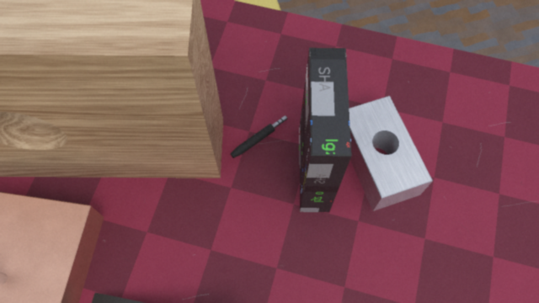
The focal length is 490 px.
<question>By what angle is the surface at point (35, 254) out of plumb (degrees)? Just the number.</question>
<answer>90</answer>
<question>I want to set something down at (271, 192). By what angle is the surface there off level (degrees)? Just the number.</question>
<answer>0</answer>
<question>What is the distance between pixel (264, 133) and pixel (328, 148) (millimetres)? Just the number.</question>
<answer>119</answer>
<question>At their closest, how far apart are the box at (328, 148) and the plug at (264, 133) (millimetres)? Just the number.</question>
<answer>11</answer>
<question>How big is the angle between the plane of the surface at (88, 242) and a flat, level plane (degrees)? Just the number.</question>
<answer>90</answer>
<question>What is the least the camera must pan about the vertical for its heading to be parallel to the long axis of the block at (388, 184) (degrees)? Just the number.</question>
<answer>19</answer>
